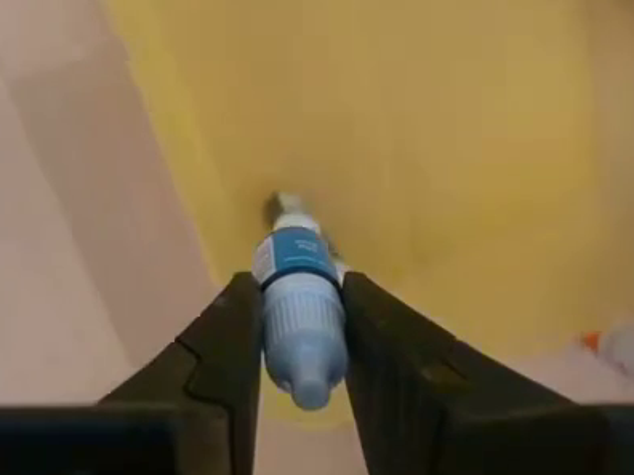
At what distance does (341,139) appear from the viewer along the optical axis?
0.719 feet

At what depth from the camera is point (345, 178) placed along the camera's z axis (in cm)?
22.5

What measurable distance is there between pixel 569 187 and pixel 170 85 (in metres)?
0.184

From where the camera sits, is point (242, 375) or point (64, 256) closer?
point (242, 375)

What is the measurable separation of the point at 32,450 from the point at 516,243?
0.819 feet

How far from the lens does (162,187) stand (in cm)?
20.8

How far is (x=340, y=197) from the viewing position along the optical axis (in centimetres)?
22.8

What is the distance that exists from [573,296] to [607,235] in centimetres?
3.3

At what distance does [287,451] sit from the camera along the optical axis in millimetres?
268

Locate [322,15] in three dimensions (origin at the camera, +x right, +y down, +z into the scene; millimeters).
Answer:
(2, -87, 201)

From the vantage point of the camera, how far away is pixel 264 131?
0.211 m

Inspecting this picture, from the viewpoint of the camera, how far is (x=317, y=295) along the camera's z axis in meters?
0.096

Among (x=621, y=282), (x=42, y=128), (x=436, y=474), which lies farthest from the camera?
(x=621, y=282)

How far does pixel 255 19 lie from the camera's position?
0.195 m

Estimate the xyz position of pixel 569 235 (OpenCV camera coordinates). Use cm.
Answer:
(11.7, -0.1, 26.0)

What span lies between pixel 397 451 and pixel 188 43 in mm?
168

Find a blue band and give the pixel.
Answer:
(300, 251)

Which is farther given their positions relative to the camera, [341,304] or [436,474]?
[341,304]
